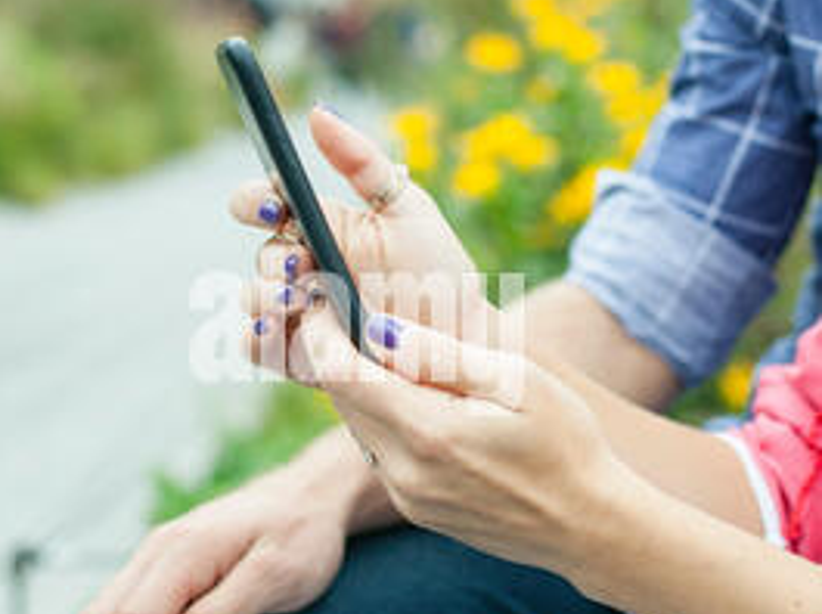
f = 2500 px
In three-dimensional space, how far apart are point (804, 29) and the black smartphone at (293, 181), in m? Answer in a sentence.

distance from point (804, 29) to the black smartphone at (293, 181) is roughly 0.37 m

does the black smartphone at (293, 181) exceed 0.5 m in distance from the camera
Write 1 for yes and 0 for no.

1

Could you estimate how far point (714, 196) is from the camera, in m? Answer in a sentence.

The distance from the camera to point (714, 196) comes out to 1.28 m.

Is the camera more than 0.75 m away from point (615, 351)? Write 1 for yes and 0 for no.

1

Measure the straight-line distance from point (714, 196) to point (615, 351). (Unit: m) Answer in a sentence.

Measured point to point, point (714, 196) and point (615, 351) are 0.09 m apart.

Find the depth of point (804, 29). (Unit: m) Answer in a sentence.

Point (804, 29) sits 1.22 m from the camera.

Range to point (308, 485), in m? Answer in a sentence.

The camera sees point (308, 485) at a depth of 1.18 m.

